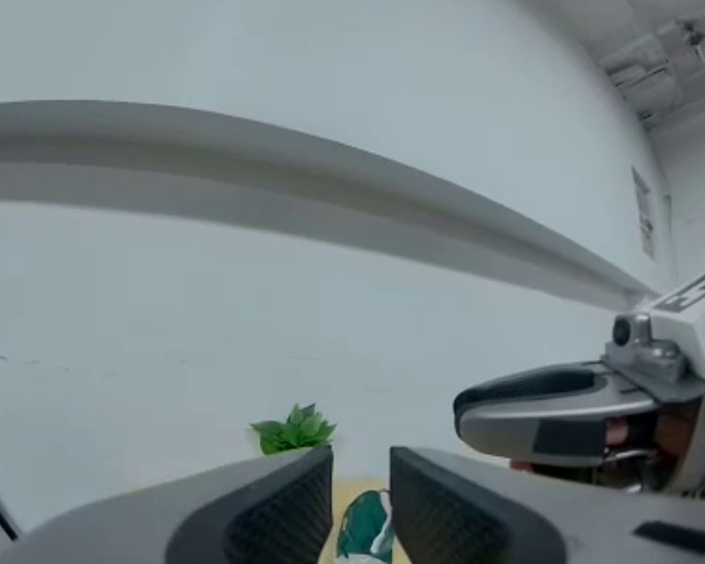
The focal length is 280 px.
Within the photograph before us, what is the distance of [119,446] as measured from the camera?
18.19 inches

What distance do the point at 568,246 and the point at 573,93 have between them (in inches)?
35.89

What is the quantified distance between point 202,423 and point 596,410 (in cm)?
67.0

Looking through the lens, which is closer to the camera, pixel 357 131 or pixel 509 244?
pixel 357 131

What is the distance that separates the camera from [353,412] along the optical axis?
665 mm

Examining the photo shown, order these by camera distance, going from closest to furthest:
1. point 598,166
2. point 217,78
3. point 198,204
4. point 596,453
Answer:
point 596,453 < point 217,78 < point 198,204 < point 598,166

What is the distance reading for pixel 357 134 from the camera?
560mm

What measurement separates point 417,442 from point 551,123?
126.3 cm

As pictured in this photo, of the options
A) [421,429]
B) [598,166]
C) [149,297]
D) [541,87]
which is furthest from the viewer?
[598,166]

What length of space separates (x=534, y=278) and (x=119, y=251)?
128.7 cm

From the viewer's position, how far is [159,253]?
1.800ft

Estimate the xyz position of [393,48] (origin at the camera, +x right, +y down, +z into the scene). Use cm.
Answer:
(9.8, -62.1, 64.1)

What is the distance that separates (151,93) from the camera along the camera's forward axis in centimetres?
42.0

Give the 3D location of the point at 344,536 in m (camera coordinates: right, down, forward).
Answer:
(-0.020, 0.438, 0.383)

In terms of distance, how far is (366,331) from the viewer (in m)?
0.701

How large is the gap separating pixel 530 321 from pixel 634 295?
4.141 ft

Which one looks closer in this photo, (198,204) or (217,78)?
(217,78)

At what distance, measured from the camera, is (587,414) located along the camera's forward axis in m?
0.101

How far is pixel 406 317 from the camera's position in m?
0.747

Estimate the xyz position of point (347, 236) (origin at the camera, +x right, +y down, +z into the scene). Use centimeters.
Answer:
(-1.2, -11.4, 70.9)

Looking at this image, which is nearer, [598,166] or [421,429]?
[421,429]

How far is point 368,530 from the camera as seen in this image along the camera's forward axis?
0.386 metres

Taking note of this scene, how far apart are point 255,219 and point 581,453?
666 millimetres
